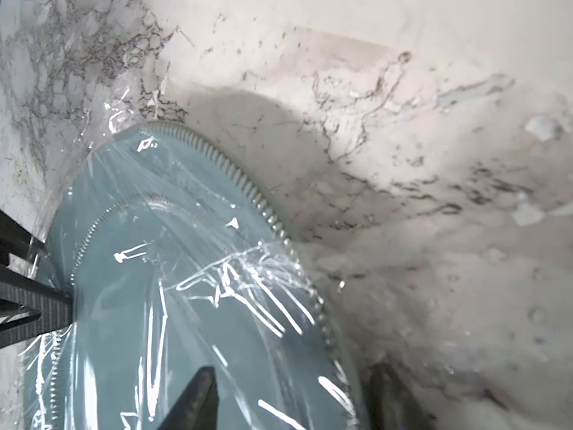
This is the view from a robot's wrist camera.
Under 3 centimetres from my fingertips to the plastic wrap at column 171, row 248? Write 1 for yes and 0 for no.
0

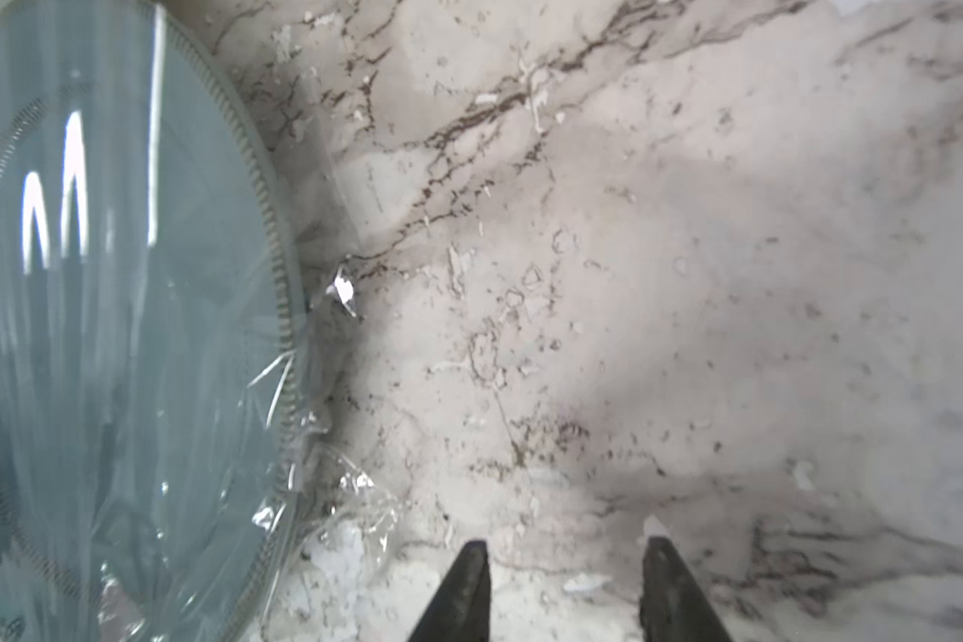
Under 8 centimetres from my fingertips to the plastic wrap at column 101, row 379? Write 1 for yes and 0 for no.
0

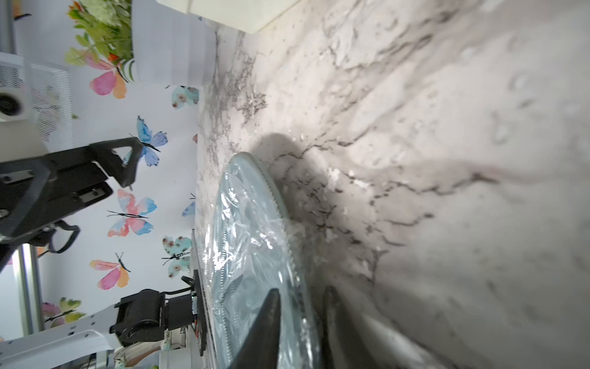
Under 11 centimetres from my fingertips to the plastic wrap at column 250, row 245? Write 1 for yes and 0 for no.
1

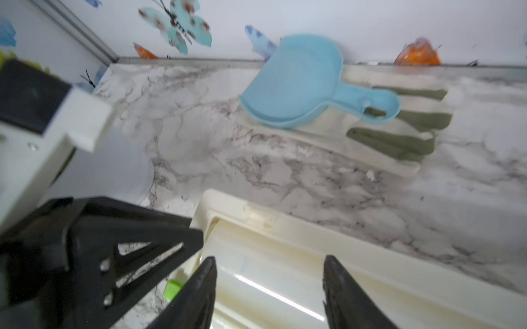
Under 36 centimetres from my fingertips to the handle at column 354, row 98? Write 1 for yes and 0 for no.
1

